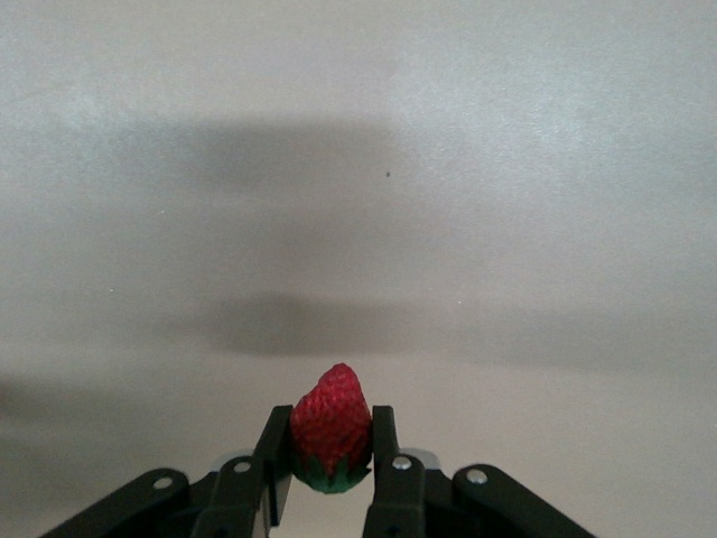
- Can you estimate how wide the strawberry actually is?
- Width-wise, the strawberry comes in at 2.5 centimetres.
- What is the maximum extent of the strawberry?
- End to end, the strawberry spans about 3.9 centimetres.
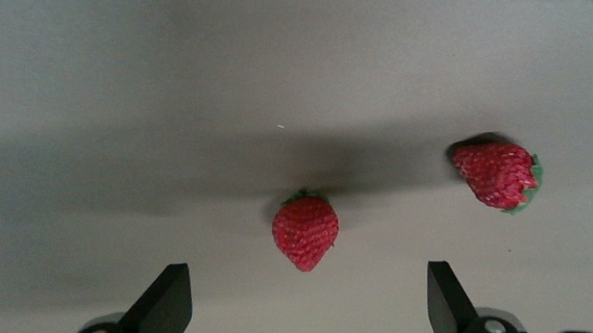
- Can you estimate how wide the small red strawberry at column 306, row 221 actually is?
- Width-wise, the small red strawberry at column 306, row 221 comes in at 3.0 centimetres.
